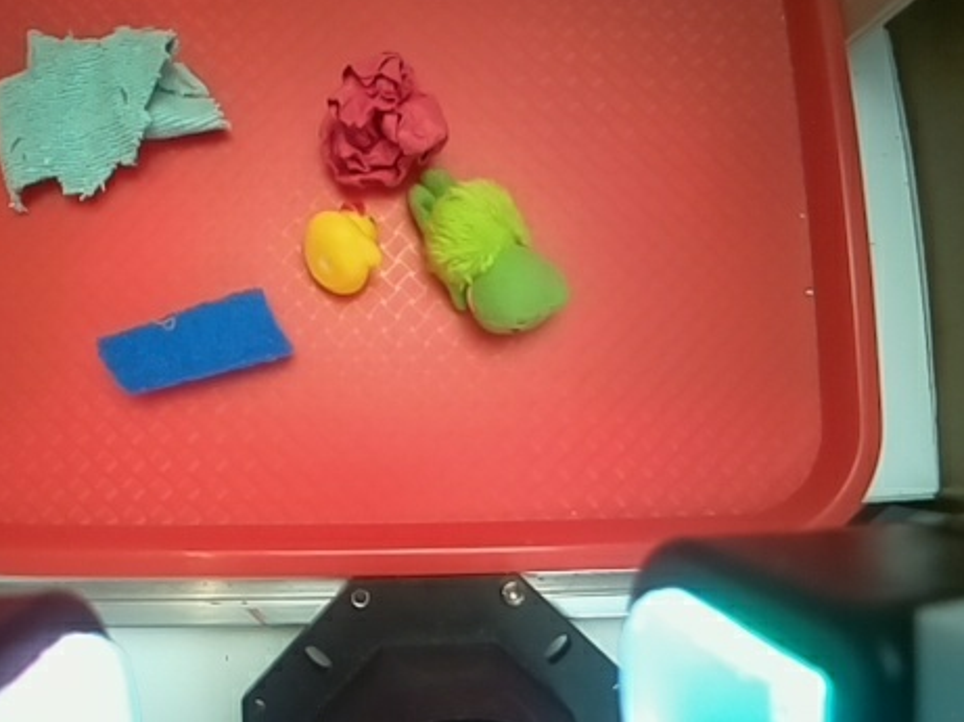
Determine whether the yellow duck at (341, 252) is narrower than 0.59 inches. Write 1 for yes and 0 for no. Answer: 0
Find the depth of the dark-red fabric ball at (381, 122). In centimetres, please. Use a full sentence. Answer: The camera sees the dark-red fabric ball at (381, 122) at a depth of 26.3 centimetres.
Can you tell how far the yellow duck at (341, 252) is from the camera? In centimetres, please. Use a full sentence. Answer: The camera sees the yellow duck at (341, 252) at a depth of 26.7 centimetres.
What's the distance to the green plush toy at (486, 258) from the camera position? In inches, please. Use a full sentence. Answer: The distance from the camera to the green plush toy at (486, 258) is 10.2 inches.
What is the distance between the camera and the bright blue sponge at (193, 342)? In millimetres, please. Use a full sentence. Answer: From the lens, the bright blue sponge at (193, 342) is about 268 millimetres away.
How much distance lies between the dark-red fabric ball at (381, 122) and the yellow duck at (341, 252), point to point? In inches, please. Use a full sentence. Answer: The dark-red fabric ball at (381, 122) and the yellow duck at (341, 252) sit about 2.0 inches from each other.
